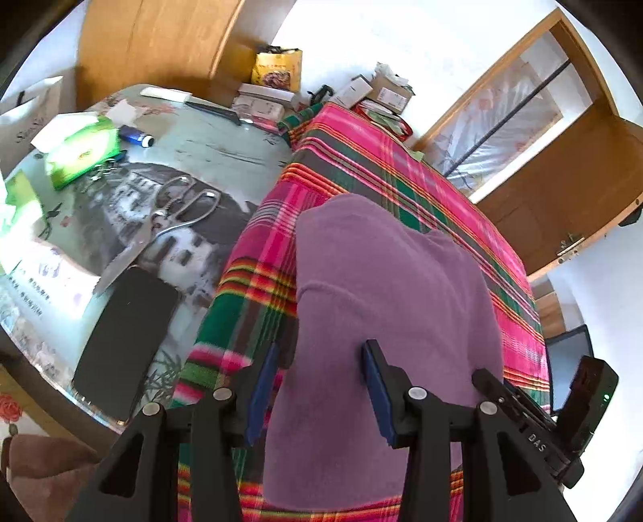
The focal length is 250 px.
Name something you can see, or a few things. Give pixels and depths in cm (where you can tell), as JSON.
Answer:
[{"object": "lighter", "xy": [136, 136], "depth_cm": 27.5}, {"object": "glass-topped table", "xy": [225, 145]}, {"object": "black phone", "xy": [124, 341], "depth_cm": 18.7}, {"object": "green tissue pack", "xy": [80, 152]}, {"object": "purple fleece garment", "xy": [385, 289], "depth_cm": 14.0}]

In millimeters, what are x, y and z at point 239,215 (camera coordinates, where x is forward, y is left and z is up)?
(326, 112, 92)

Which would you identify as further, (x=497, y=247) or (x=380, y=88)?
(x=380, y=88)

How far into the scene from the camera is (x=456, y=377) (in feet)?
0.528

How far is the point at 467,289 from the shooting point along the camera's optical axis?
209 millimetres

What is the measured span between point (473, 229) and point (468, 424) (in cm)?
48.4

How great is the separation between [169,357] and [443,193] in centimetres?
52.7

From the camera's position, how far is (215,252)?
11.28 inches

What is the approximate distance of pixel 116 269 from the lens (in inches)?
8.24

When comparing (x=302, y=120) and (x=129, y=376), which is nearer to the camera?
(x=129, y=376)

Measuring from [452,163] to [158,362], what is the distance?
76.12 inches

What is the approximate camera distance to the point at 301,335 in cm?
11.6

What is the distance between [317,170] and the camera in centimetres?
25.0

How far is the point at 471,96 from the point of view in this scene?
0.824 m

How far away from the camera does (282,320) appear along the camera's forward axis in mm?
161

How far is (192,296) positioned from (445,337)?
253 mm

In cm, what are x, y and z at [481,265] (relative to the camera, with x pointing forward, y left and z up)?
(37.2, -29.1, 2.9)

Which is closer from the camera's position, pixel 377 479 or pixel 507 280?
pixel 377 479
